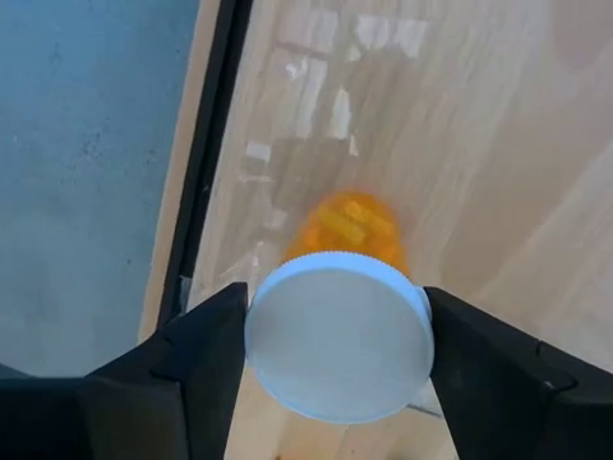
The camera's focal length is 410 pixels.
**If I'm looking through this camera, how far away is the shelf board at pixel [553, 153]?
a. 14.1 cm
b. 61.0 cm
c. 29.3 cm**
a. 14.1 cm

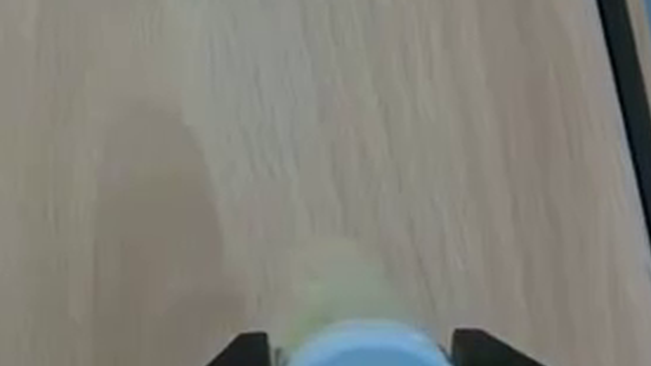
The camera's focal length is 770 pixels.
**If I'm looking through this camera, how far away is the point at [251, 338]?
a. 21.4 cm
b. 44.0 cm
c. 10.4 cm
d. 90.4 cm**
c. 10.4 cm

